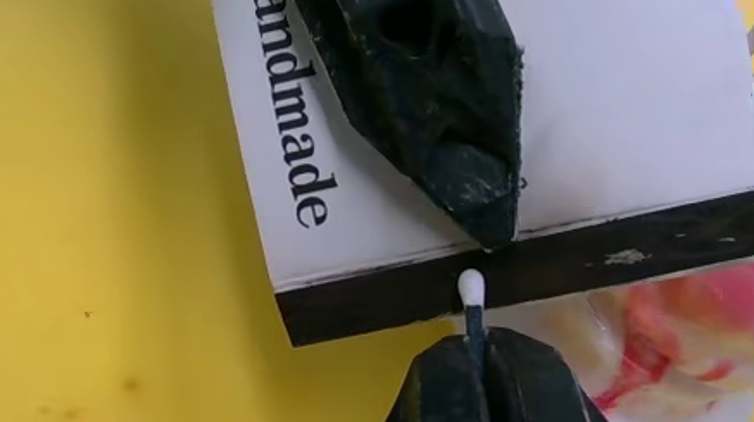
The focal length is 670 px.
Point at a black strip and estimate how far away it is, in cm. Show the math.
Location: (725, 229)
Edges: (519, 241), (532, 300)
Size in pixels = √((532 − 519)² + (300 − 241)²) = 60 px
True size ≈ 1.0 cm
Depth = focal length × true size / size in pixels = 670 × 1.0 / 60 = 11.2 cm
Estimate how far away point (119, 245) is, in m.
0.159
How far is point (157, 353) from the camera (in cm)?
15.3
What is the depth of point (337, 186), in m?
0.110
